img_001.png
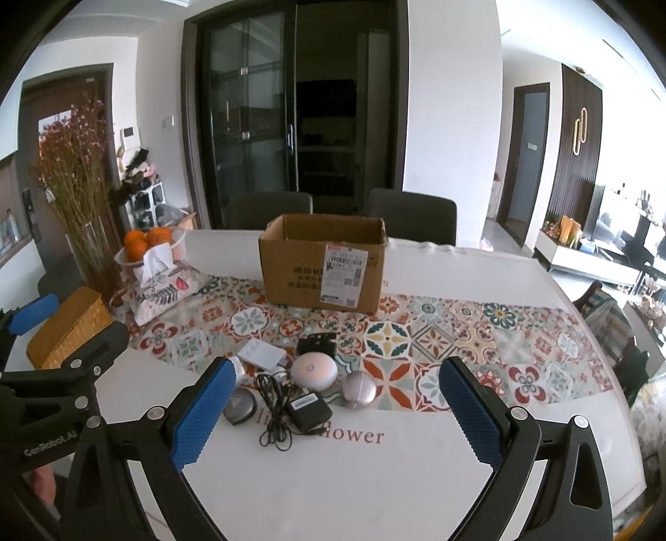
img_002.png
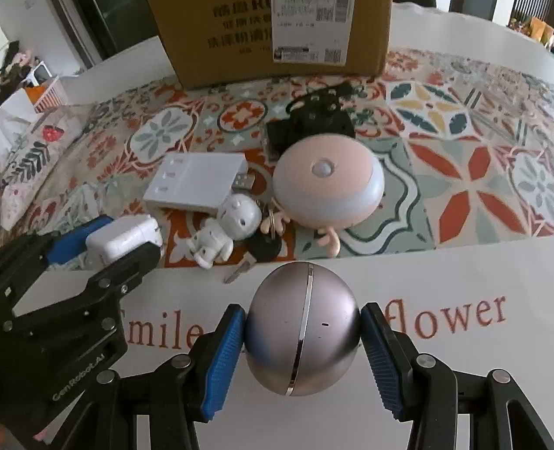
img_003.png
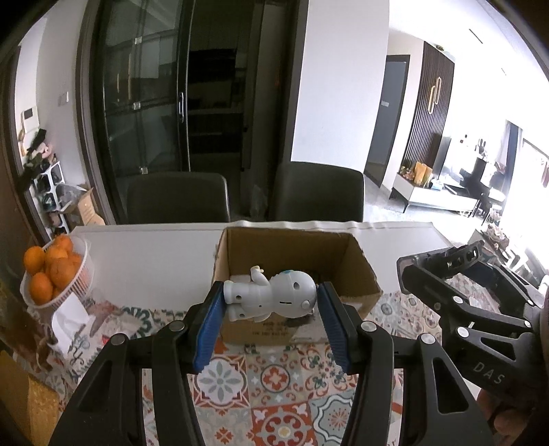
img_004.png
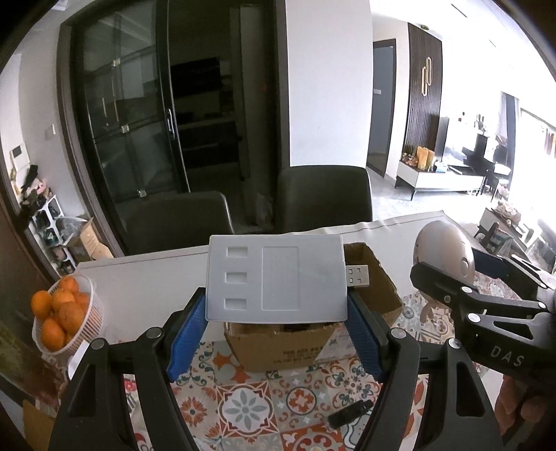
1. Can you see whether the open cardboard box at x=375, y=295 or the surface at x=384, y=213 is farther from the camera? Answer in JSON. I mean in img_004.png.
{"estimate": "surface at x=384, y=213"}
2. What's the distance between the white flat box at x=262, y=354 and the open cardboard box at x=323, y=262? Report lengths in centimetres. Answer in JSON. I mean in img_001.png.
{"estimate_cm": 19.3}
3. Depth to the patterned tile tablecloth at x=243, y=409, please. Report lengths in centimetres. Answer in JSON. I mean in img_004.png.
{"estimate_cm": 26.1}
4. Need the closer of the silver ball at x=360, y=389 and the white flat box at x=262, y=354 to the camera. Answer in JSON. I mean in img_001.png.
{"estimate": "silver ball"}
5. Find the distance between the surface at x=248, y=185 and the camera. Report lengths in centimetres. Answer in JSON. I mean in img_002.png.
{"estimate_cm": 17.9}
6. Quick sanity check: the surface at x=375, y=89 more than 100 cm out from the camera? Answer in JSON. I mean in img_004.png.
{"estimate": true}
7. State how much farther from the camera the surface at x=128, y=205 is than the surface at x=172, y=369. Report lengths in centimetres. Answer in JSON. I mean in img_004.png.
{"estimate_cm": 133.0}
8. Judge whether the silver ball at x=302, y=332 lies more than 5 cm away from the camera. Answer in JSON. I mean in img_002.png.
{"estimate": true}
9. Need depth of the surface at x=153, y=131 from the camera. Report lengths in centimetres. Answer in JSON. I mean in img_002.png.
{"estimate_cm": 26.2}
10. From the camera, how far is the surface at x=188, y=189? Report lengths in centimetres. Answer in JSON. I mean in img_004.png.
{"estimate_cm": 141.4}
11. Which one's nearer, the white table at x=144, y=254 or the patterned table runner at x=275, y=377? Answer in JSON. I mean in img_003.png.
{"estimate": "patterned table runner"}
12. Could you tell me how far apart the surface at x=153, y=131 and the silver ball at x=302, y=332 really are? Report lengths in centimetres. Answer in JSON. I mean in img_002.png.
{"estimate_cm": 26.2}
